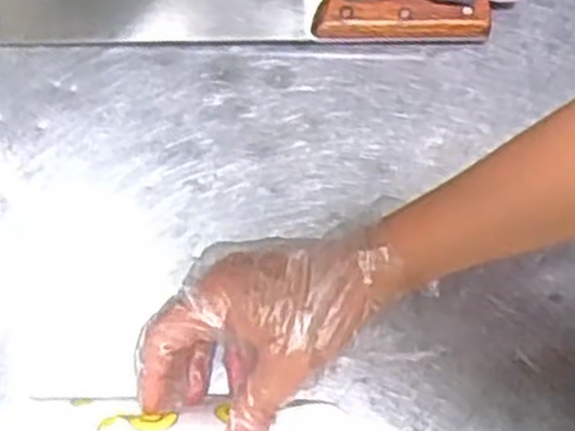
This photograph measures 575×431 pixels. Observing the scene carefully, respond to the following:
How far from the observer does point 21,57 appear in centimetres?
58.7

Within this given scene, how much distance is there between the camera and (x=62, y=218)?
556 mm

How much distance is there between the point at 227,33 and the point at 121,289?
184mm

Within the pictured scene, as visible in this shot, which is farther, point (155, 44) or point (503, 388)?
point (155, 44)

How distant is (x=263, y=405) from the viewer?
43.8 cm

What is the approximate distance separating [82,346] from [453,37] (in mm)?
315

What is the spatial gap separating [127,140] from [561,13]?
1.016 feet

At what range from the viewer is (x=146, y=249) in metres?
0.549

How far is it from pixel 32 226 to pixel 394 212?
24.3 centimetres

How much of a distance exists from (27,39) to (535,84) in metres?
0.344

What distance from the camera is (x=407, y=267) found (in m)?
0.420

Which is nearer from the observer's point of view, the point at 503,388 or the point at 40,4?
the point at 503,388

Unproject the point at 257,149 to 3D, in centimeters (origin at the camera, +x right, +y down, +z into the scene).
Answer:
(-2.0, -4.3, 56.4)

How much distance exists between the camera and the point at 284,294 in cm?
42.7

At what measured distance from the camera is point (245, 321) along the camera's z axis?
0.434 m

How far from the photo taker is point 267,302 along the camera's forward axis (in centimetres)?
42.8

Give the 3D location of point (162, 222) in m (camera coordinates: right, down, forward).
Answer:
(-0.079, 0.004, 0.551)

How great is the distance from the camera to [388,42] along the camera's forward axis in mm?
586

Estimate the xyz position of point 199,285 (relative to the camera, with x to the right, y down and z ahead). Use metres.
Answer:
(-0.044, 0.035, 0.439)

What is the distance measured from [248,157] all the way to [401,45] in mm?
133

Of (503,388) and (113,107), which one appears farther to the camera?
(113,107)
